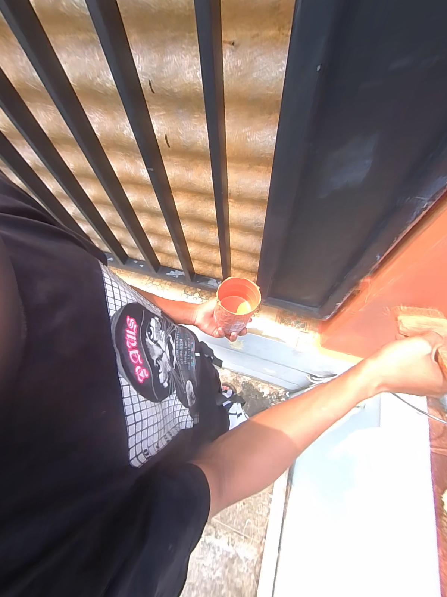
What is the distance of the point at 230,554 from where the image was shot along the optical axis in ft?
3.29

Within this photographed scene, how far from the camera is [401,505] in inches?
32.97

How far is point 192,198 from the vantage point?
479 mm

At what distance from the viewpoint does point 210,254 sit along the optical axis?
1.989 ft

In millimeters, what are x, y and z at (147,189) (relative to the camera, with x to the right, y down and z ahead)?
(-170, -245, 492)

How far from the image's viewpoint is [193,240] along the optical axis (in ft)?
1.86

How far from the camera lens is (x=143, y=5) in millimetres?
246

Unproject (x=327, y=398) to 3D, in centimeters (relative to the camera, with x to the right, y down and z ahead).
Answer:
(13.2, 12.6, 27.7)

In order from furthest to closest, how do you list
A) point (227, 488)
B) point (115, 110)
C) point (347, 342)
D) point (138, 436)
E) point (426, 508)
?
point (426, 508) > point (347, 342) > point (115, 110) > point (227, 488) > point (138, 436)

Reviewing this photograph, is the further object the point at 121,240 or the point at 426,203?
the point at 121,240

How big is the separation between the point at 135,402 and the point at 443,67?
0.42 meters

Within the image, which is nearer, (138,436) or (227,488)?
(138,436)

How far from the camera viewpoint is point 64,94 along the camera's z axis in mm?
359

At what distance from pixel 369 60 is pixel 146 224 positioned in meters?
0.51

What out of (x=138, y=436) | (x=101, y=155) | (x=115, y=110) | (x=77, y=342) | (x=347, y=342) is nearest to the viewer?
(x=77, y=342)

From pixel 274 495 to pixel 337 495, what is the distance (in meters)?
0.30

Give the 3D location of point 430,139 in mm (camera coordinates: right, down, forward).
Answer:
(223, -170, 235)

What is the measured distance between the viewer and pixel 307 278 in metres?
0.51

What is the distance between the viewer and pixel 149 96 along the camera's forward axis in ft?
1.07

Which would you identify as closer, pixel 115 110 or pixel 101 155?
pixel 115 110

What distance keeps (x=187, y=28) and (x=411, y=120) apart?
27.4 centimetres

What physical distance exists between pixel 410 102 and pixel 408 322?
27.0 centimetres

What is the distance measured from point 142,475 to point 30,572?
0.09 metres
